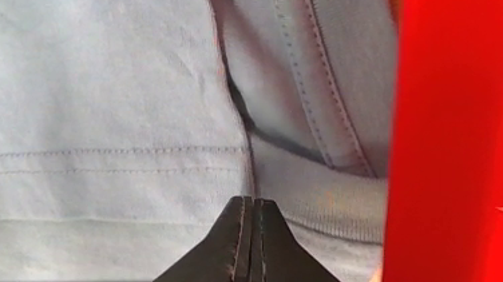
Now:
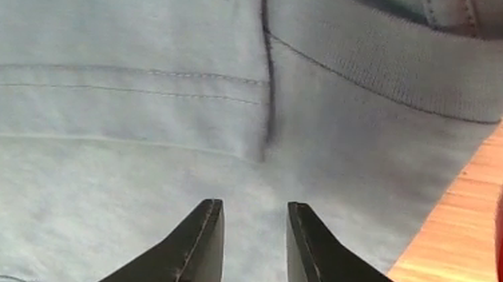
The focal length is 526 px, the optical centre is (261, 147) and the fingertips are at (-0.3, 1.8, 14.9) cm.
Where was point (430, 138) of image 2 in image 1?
[337, 257]
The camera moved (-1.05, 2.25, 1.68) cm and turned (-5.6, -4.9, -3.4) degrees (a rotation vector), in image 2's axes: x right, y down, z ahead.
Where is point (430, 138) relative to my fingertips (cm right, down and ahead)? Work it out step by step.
Match in image 1: (337, 257)
Lens distortion: small
Corrected for the turn = (337, 257) rotated by (5.6, 4.9, 3.4) degrees = (377, 211)
Disparity in y = 211 - 138 = 73 px
Pixels from centre = 211 - 147 = 64 px
Depth = (focal length * move down - pixels from centre * move ahead) / disparity = (526 * 2.25 - 64 * 1.68) / 73 = (1183.5 - 107.52) / 73 = 1075.98 / 73 = 14.7 cm
Right of the camera = (x - centre x) * depth / focal length = (430 - 261) * 14.7 / 526 = 4.7 cm
Down from the camera = (y - centre y) * depth / focal length = (138 - 147) * 14.7 / 526 = -0.3 cm
From the fingertips = (right, down, depth) - fingertips = (4.7, -0.3, 14.7) - (-0.3, 1.8, 14.9) = (5.0, -2.1, -0.2) cm
Is that point where the fingertips would close? maybe
